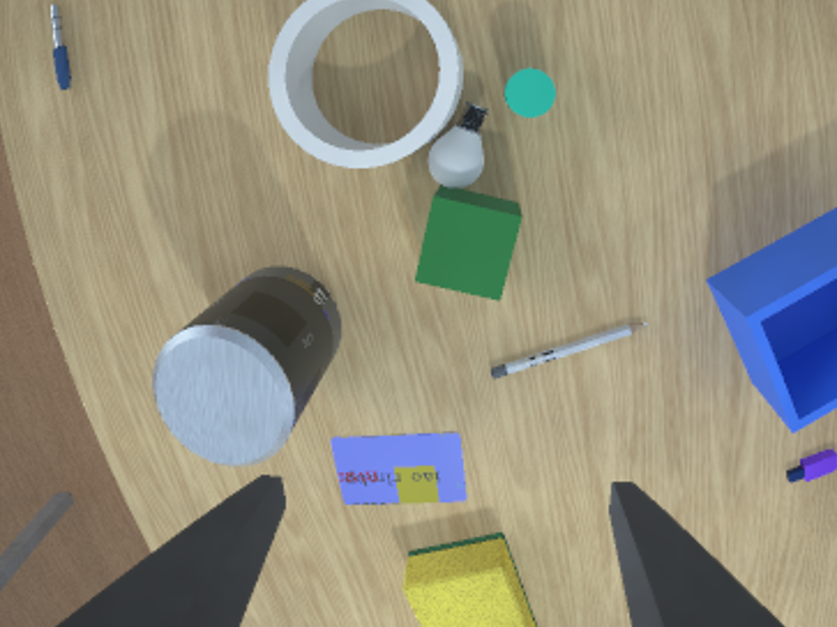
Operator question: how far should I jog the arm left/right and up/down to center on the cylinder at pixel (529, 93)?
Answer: 2.6 cm right / 8.8 cm up
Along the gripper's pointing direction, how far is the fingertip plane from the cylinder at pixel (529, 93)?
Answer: 20.3 cm
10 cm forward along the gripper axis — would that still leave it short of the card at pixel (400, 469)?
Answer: yes
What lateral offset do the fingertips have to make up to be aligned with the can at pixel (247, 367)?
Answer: 10.0 cm left
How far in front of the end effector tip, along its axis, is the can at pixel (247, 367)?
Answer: 13.7 cm
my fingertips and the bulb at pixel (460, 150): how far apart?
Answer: 22.5 cm
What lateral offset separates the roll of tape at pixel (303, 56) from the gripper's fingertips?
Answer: 9.0 cm left
